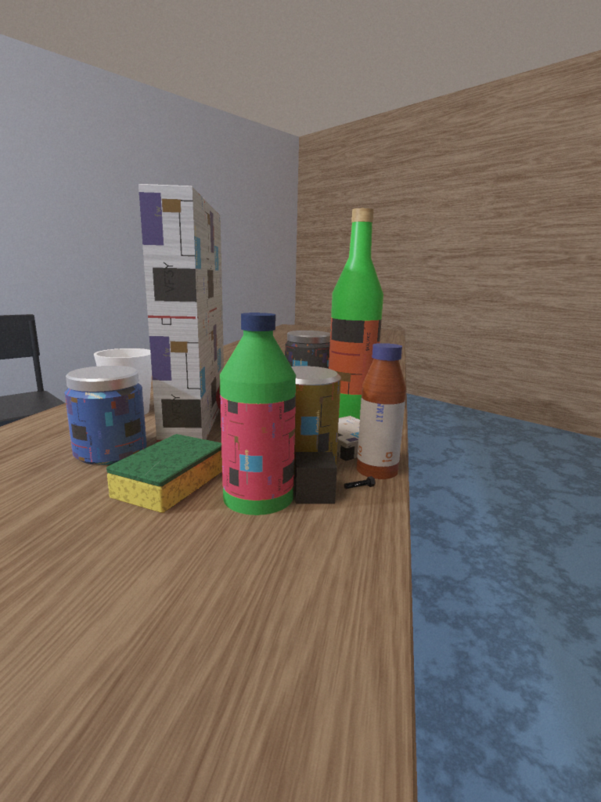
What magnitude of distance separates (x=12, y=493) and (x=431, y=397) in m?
3.887

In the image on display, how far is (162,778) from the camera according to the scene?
0.182 m

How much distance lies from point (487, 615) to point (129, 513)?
1428 millimetres

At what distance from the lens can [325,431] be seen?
44.0 cm

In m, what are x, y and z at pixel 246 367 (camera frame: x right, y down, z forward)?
(-0.045, -0.028, 0.355)

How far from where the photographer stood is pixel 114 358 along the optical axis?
59.4 centimetres

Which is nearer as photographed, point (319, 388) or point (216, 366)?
point (319, 388)

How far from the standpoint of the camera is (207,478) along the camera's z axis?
1.441 ft

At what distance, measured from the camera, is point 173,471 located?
393 millimetres

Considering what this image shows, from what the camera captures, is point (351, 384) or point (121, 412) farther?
point (351, 384)

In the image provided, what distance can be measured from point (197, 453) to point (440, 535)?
1.681 meters

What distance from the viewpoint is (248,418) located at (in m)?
0.359

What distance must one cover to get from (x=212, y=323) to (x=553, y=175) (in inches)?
134.44

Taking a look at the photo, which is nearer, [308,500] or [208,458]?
[308,500]

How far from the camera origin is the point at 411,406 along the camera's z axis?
12.312 ft

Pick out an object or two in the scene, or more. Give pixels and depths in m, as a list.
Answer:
- bottle [382, 413]: 0.440 m

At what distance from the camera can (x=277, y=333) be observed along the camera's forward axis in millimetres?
1623

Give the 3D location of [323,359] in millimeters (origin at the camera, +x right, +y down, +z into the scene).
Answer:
(41, -73, 754)
